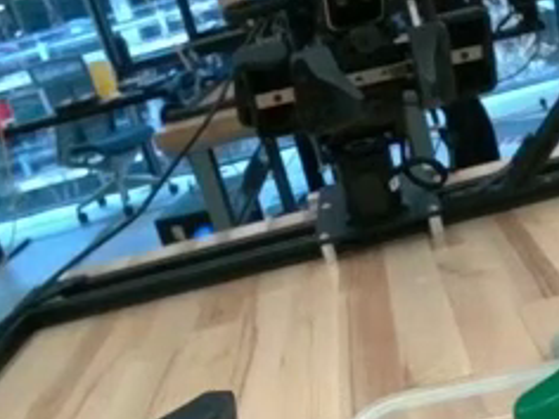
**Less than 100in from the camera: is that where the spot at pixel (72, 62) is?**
nope

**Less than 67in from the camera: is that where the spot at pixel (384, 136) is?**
yep

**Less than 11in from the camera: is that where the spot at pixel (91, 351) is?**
nope

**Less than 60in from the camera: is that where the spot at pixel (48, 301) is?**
yep

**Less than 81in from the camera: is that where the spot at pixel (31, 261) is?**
nope

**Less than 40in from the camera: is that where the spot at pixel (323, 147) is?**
yep

